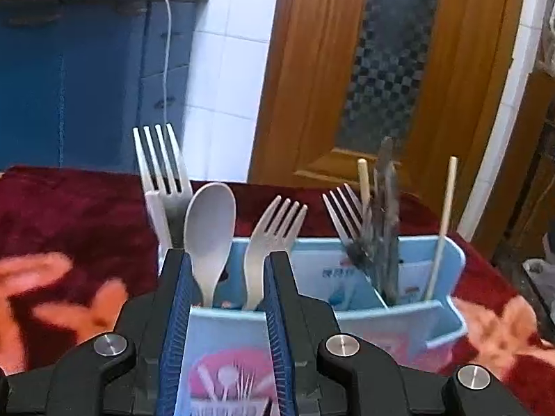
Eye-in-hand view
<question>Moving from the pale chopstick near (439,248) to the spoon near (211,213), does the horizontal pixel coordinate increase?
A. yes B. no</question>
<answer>B</answer>
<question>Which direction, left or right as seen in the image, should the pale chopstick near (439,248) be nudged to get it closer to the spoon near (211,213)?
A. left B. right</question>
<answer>A</answer>
